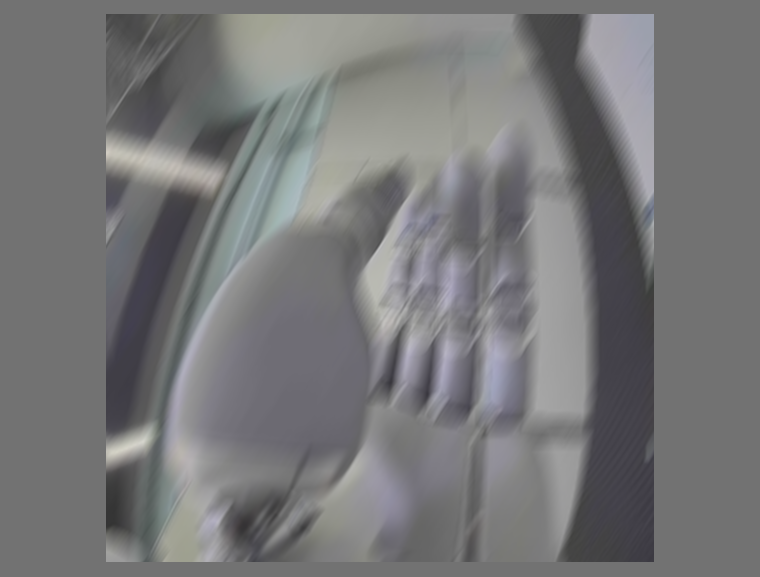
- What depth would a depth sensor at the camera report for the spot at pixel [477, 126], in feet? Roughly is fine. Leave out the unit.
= 4
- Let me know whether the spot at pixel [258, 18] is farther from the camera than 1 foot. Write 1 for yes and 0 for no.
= 1
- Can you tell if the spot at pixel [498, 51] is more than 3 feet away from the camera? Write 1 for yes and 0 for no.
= 1
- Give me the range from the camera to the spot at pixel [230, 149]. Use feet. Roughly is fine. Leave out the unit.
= 5
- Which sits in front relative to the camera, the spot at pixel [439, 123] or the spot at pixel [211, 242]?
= spot at pixel [439, 123]
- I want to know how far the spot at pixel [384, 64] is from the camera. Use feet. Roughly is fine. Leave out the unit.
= 5
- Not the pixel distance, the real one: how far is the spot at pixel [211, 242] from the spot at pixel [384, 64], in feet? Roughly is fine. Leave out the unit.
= 6
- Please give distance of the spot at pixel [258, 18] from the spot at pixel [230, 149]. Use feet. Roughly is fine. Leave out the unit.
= 3
